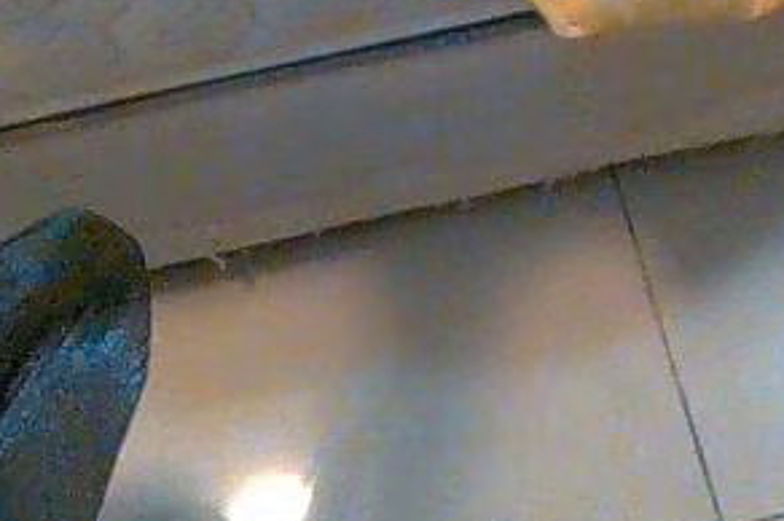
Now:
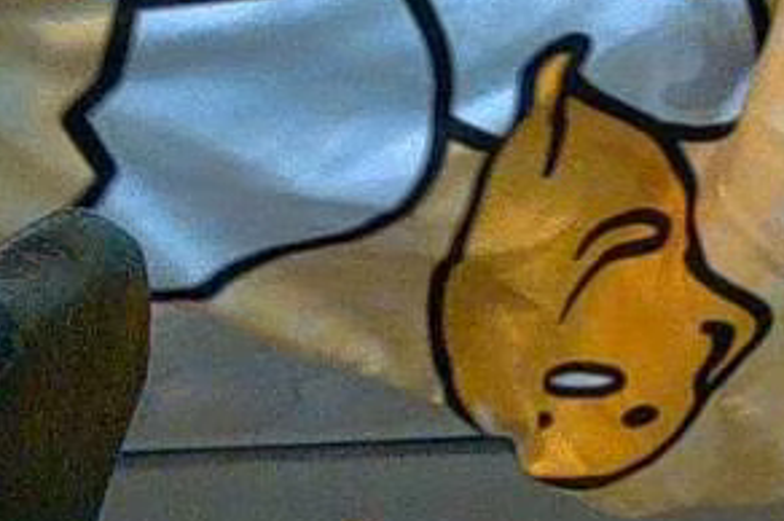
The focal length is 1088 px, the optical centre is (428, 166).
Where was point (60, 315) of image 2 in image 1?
on the gripper
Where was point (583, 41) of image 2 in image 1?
out of view
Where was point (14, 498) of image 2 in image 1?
on the gripper
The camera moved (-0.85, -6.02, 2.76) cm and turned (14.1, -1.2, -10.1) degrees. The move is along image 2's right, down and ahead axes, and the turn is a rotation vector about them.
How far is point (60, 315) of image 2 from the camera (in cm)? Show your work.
Same point in image 1: it moves with the camera, so can't triangulate
Depth by eye ≈ 8.0 cm
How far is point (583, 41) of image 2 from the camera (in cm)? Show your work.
Same point in image 1: out of view, so can't triangulate
Depth by eye ≈ 31.5 cm
